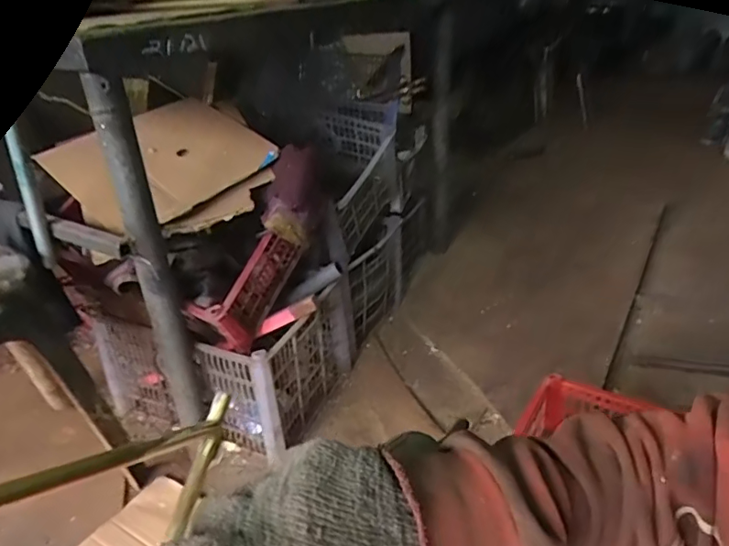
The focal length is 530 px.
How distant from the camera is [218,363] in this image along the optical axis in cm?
89.2

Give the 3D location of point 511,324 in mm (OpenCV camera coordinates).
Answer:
(357, 126, 1286)

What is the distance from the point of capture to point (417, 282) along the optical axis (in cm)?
157.9

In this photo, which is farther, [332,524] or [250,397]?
[250,397]

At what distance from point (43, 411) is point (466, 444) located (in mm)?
1071

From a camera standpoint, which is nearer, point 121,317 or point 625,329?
point 121,317

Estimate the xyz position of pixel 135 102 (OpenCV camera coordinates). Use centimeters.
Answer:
(-84.0, -62.5, 193.8)

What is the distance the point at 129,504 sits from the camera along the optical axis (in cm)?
87.3

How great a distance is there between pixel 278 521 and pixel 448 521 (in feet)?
0.290

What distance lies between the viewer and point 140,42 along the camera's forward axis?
659 mm

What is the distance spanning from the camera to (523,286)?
1.609 meters

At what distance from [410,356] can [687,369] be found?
0.589 meters

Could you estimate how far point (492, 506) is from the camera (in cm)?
28.3

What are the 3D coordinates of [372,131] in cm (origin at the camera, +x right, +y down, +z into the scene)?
(1.7, -30.4, 113.7)

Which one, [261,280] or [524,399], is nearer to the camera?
[261,280]

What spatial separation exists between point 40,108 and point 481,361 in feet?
4.899

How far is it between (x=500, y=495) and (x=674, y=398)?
1025mm

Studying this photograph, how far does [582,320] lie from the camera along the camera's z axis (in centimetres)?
129.2

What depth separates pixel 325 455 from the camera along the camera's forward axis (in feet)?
0.949

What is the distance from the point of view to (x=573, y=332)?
130.3 cm

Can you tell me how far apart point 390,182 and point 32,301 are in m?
0.759

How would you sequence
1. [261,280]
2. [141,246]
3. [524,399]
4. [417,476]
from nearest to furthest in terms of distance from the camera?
1. [417,476]
2. [141,246]
3. [261,280]
4. [524,399]

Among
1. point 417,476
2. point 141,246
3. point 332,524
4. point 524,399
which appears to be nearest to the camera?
point 332,524
